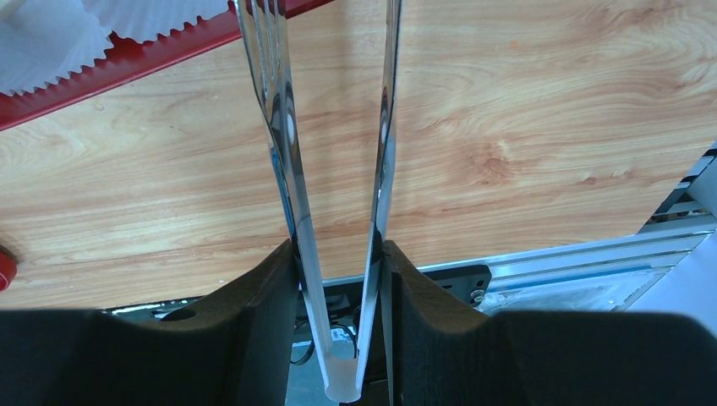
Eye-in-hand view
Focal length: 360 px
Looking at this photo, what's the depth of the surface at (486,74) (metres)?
0.188 metres

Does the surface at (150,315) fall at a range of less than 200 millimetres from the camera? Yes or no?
No

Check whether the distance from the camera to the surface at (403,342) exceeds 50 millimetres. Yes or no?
Yes

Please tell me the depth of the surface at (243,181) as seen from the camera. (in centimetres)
22.2 centimetres

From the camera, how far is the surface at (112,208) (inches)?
8.9 inches

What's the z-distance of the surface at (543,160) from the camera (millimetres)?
241 millimetres

